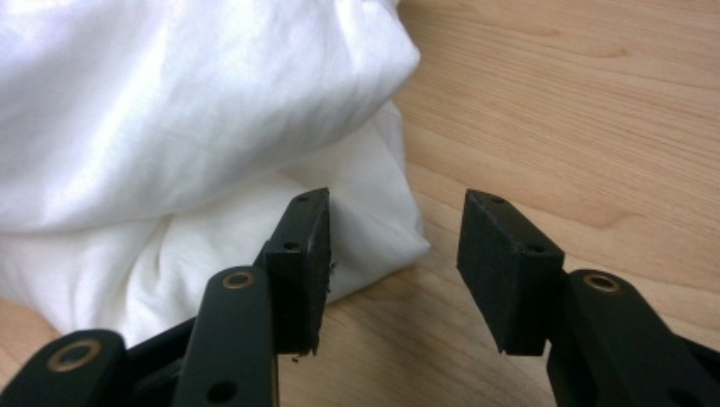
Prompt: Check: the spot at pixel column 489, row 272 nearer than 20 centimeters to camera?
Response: yep

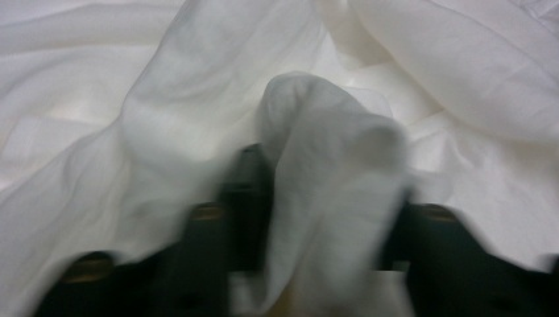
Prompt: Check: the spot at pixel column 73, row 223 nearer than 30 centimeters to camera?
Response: yep

